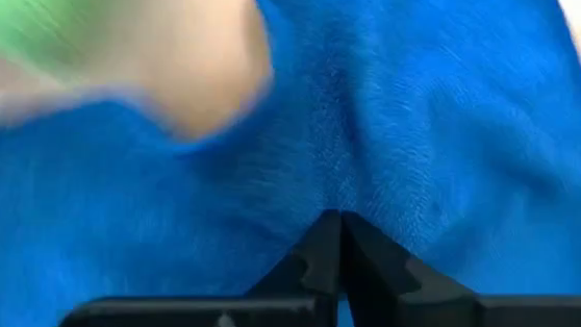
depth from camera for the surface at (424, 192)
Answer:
The depth is 10.7 centimetres.
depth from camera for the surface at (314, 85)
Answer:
The depth is 10.9 centimetres.
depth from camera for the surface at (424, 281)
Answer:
The depth is 6.0 centimetres.
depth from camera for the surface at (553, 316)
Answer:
The depth is 3.3 centimetres.
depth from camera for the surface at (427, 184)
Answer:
The depth is 10.8 centimetres.
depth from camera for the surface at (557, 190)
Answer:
The depth is 11.2 centimetres.
